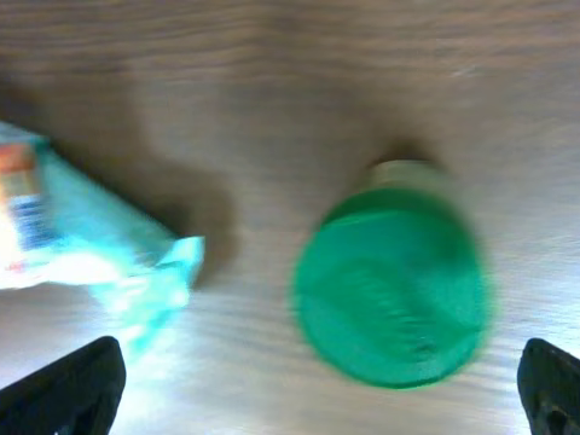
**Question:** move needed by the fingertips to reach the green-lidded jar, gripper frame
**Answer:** right by 2.1 cm, up by 0.8 cm and forward by 1.9 cm

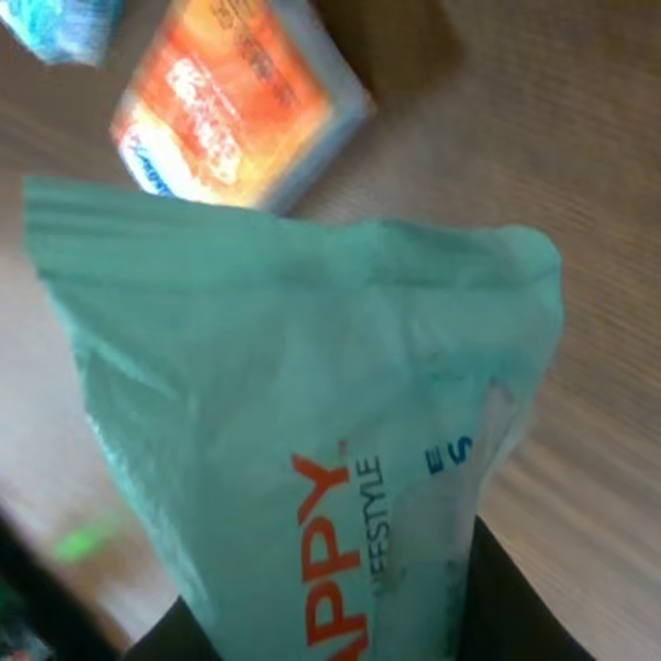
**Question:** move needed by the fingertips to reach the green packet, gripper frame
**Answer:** left by 0.5 cm, up by 3.8 cm and back by 0.8 cm

